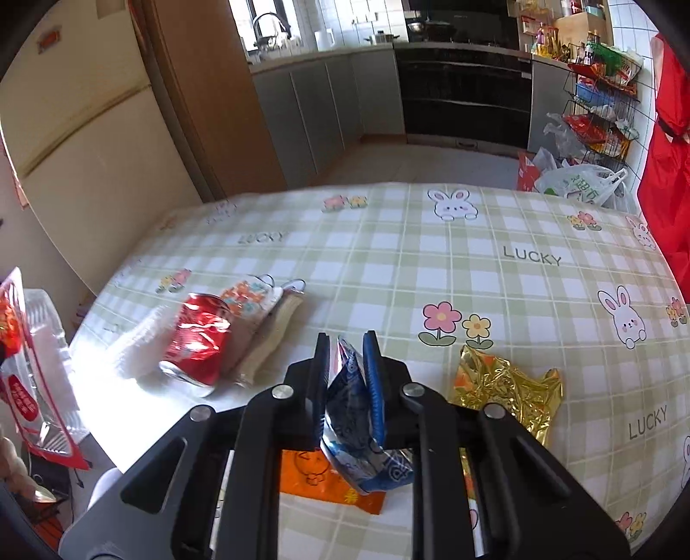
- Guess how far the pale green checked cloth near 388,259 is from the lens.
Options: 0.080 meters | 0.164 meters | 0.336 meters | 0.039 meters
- 0.336 meters
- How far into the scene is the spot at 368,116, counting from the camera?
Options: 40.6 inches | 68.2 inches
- 68.2 inches
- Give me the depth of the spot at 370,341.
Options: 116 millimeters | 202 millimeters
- 116 millimeters
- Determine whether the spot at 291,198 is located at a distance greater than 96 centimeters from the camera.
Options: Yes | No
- No
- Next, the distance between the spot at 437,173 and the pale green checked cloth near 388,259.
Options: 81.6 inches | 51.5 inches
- 51.5 inches
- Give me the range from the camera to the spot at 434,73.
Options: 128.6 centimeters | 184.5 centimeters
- 128.6 centimeters
